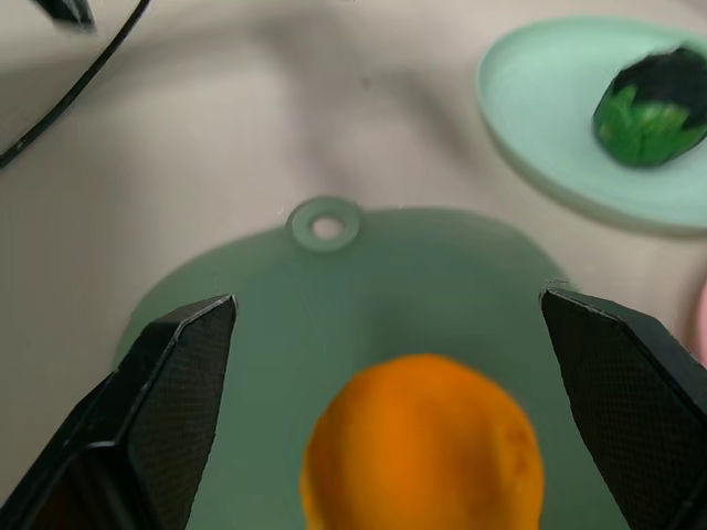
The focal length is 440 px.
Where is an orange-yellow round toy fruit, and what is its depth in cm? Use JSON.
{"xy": [421, 446], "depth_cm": 10.2}
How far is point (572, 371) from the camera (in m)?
0.087
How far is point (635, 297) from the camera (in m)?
0.191
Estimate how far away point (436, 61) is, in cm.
28.8
